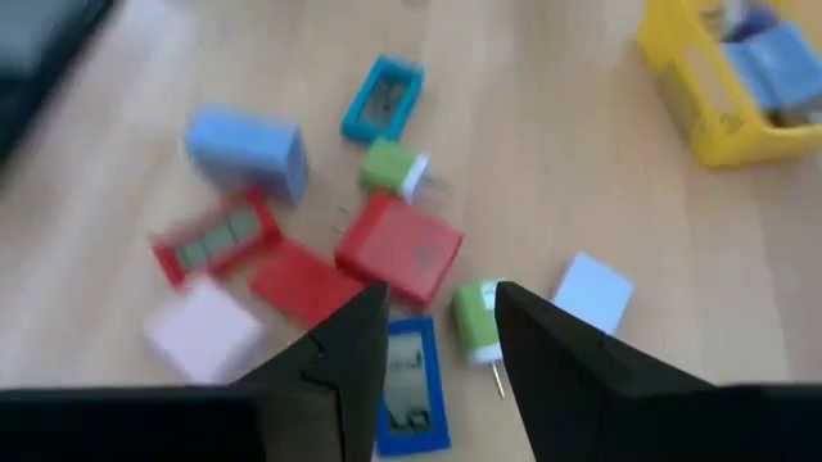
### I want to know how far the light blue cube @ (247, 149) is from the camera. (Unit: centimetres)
21.0 centimetres

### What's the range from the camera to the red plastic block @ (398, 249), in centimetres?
20.8 centimetres

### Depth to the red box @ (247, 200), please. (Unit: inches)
9.2 inches

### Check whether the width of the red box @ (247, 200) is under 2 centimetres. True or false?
false

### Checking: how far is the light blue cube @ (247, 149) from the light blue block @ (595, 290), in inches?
7.6 inches

